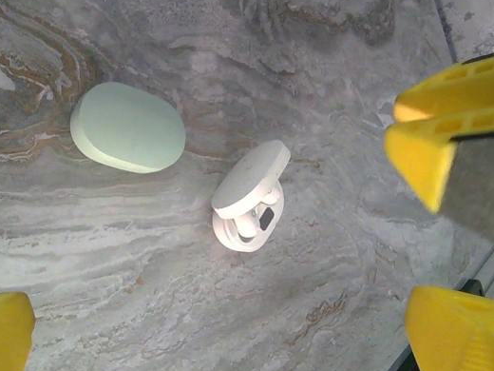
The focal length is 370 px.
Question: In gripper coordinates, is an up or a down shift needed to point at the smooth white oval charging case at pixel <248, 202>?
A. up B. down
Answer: B.

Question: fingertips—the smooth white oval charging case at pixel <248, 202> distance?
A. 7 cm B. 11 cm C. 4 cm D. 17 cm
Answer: B.

